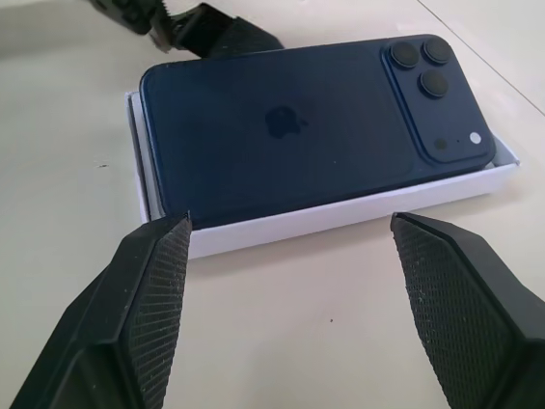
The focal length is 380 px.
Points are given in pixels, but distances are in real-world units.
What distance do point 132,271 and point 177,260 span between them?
1.8 cm

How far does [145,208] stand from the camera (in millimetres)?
168

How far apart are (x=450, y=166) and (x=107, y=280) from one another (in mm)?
174

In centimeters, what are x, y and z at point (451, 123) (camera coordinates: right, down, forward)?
(9.3, -4.2, 20.0)

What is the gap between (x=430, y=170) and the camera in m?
0.188

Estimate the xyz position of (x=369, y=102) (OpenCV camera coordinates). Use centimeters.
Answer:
(5.0, -5.3, 19.8)

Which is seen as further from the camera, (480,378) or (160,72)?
(160,72)

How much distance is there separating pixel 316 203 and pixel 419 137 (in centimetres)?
6.7

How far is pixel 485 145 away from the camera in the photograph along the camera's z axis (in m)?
0.201

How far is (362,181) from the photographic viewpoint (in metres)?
0.178

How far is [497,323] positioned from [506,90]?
286mm

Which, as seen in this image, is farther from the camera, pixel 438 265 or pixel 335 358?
pixel 335 358

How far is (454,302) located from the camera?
0.073 metres

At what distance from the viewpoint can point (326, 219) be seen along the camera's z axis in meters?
0.182

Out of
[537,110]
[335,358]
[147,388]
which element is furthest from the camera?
[537,110]

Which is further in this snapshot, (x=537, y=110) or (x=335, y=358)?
(x=537, y=110)

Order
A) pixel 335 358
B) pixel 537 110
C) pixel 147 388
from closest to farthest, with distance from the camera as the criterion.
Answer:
pixel 147 388
pixel 335 358
pixel 537 110

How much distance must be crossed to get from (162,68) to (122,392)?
0.514ft

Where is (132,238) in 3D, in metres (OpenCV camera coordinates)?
(-0.029, 0.007, 0.077)

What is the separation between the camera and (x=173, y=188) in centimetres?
16.2

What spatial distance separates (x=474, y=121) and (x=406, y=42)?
5.6 cm

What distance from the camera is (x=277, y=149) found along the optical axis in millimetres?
177

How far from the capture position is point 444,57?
0.703 feet
